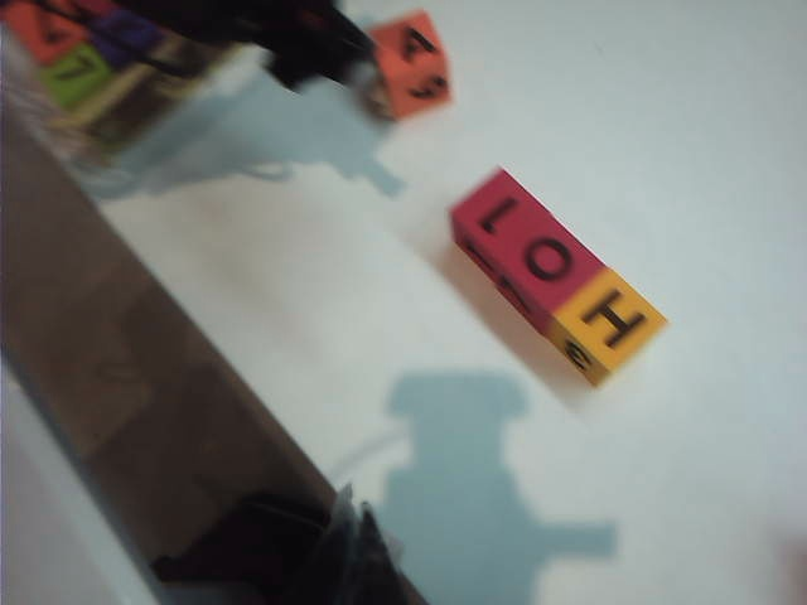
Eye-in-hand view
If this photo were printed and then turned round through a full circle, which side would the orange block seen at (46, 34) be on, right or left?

left

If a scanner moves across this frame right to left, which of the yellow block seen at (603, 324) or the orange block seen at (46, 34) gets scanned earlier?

the yellow block

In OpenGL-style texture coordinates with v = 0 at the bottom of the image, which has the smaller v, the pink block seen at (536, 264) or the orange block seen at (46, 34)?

the pink block

